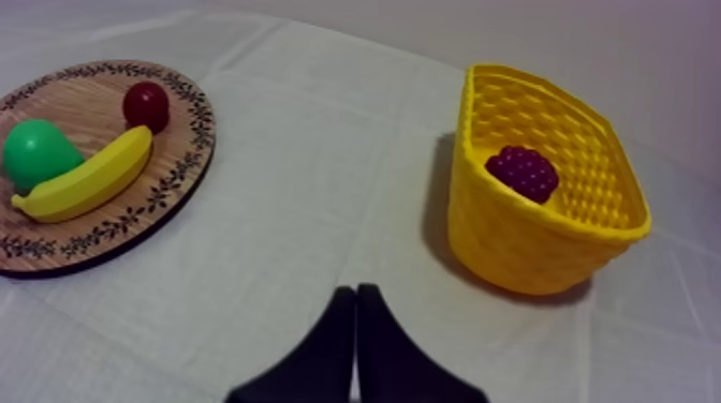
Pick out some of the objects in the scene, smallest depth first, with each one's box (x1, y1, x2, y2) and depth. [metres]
- green toy fruit: [3, 119, 84, 190]; 0.253 m
- yellow toy banana: [11, 125, 152, 223]; 0.270 m
- red toy fruit: [122, 81, 170, 134]; 0.341 m
- yellow basket: [448, 65, 651, 295]; 0.361 m
- round wooden tray: [0, 60, 216, 278]; 0.374 m
- red toy fruit: [485, 146, 559, 204]; 0.394 m

